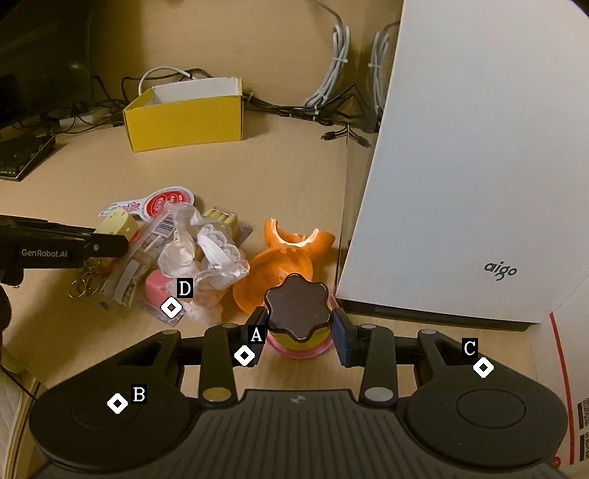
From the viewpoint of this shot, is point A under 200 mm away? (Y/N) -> Y
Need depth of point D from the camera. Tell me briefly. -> 180 mm, roughly.
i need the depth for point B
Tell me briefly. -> 46 mm, roughly.
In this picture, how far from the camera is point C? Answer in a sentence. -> It's roughly 61 mm from the lens.
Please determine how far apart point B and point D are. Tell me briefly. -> Around 143 mm.
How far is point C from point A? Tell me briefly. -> roughly 80 mm
